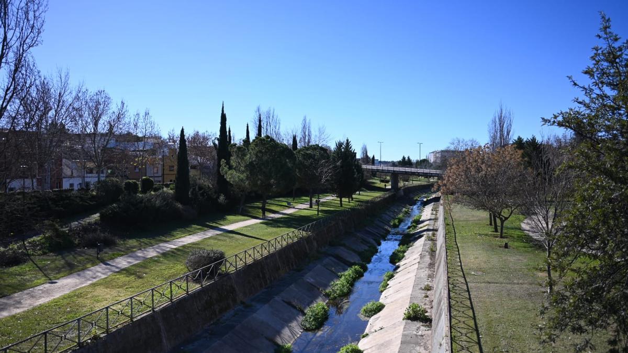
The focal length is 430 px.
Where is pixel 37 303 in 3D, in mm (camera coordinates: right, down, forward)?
(-9992, 4584, 15414)

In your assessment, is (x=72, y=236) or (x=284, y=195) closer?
(x=72, y=236)

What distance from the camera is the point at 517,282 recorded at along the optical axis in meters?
19.6

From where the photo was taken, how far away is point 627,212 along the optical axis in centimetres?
824

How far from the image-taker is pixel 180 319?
54.1 ft

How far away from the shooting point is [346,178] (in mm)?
54625

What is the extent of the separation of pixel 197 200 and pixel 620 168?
35.0 metres

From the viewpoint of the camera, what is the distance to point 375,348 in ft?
56.4

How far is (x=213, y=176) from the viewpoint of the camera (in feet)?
165

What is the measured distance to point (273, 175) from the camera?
129 ft

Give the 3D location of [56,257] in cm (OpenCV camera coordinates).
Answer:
(-1290, 406, 2131)

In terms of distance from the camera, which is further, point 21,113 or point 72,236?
point 72,236

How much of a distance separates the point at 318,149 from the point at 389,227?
13.9 m

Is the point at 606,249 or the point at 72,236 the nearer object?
the point at 606,249

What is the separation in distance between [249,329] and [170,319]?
3782 millimetres

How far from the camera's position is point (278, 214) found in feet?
141

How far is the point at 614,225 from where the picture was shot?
27.0ft

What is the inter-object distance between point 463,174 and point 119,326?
100ft

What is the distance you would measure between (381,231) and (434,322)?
3171 centimetres

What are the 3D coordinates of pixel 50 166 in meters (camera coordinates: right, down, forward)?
(-23.82, -0.95, 38.50)

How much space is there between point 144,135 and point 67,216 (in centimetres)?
2367

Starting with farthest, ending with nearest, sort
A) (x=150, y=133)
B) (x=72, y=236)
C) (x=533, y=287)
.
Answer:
(x=150, y=133), (x=72, y=236), (x=533, y=287)

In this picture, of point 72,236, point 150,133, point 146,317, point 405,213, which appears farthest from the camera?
point 405,213
